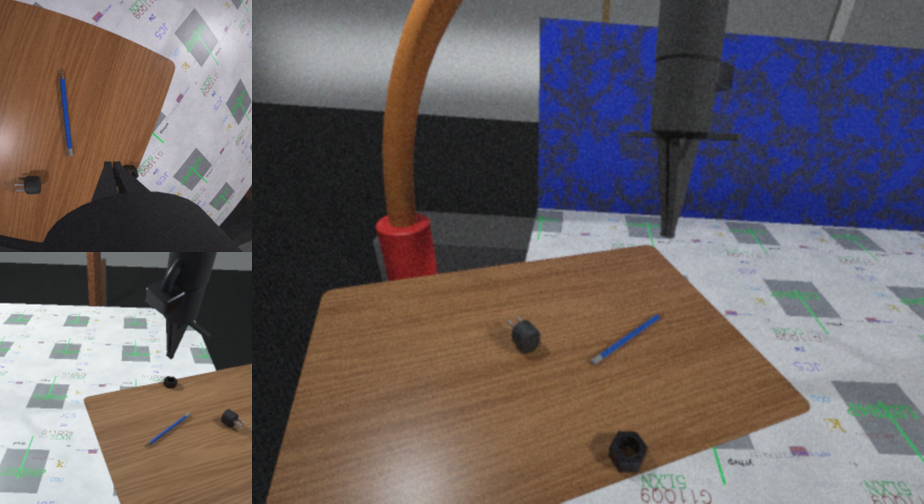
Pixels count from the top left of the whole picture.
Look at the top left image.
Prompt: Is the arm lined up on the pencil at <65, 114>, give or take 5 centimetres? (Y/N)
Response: N

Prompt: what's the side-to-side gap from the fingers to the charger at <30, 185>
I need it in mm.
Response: 128 millimetres to the left.

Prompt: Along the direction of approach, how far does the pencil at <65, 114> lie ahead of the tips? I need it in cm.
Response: 15.0 centimetres in the pointing direction.

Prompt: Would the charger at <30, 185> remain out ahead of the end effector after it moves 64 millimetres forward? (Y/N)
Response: Y

